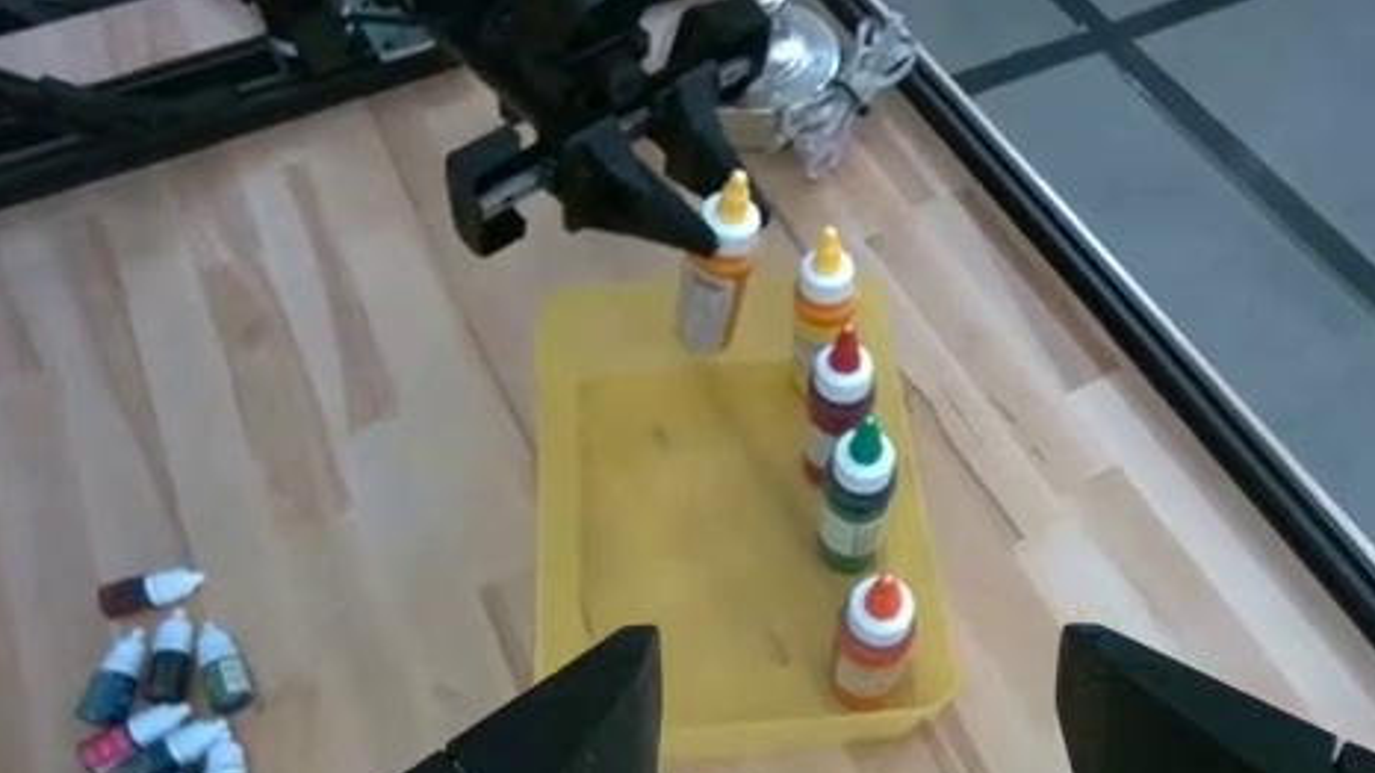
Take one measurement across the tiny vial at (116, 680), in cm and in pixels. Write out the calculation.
Physical size ≈ 4.7 cm
Edge pixels: (94, 724), (141, 632)
Size in pixels = √((141 - 94)² + (724 - 632)²) = 103 px
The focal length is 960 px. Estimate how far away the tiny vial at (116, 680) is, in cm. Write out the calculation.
Depth = focal length · physical size / size in pixels = 960 · 4.7 / 103 = 43.8 cm
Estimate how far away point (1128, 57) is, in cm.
202.8
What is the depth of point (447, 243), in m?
0.623
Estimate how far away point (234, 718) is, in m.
0.471
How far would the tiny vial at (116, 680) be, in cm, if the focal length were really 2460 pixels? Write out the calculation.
Depth = focal length · physical size / size in pixels = 2460 · 4.7 / 103 = 112.3 cm
